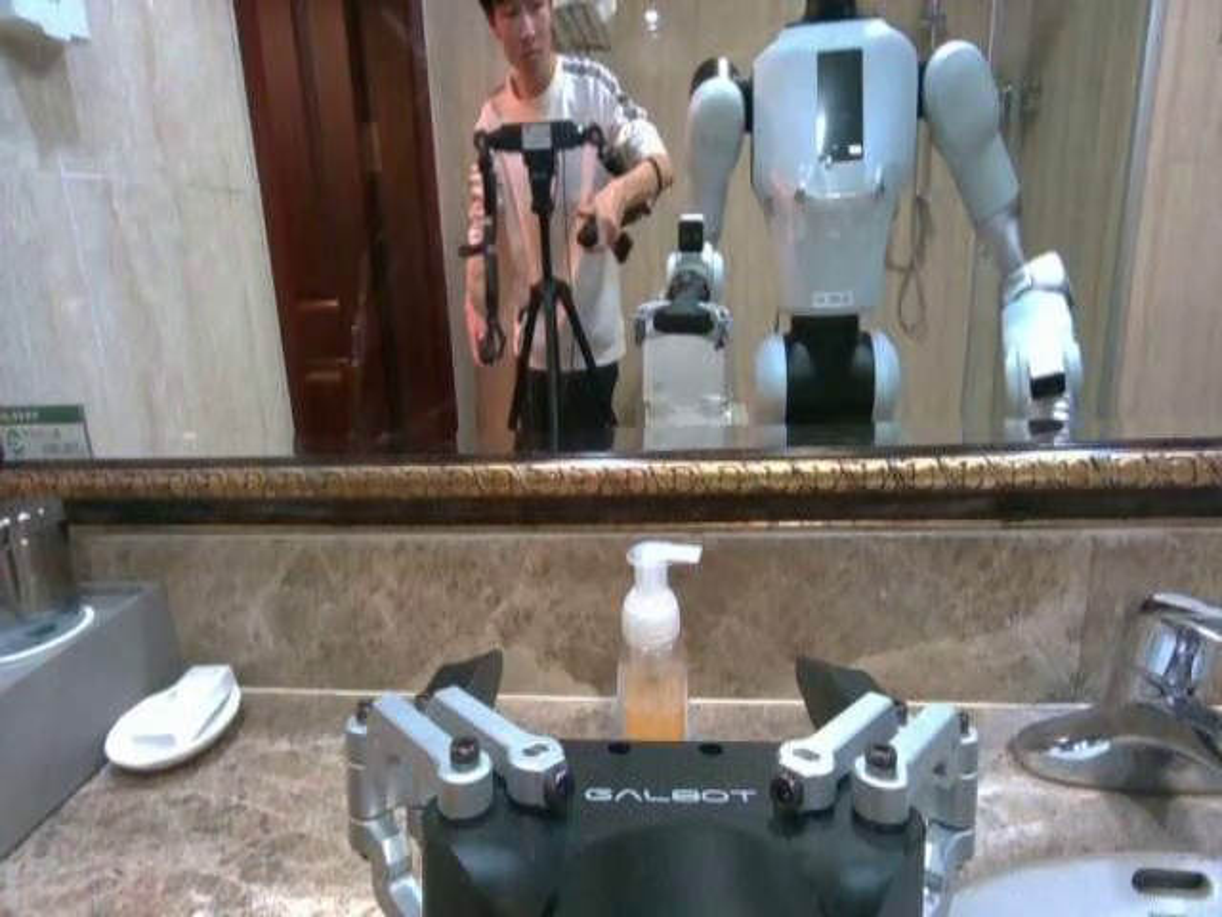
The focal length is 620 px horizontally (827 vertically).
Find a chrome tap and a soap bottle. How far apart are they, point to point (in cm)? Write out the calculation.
Chrome tap: pixel (1152, 740), depth ≈ 41.7 cm
Soap bottle: pixel (652, 660), depth ≈ 43.2 cm
Gap across the image ≈ 34.1 cm
Depth gap = 43.2 − 41.7 = 1.5 cm
Total distance = √(gap across the image² + depth gap²) = √(34.1² + 1.5²) = 34.1 cm
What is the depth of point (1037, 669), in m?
0.525
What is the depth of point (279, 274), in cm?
111.9
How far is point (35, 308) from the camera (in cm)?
71.8
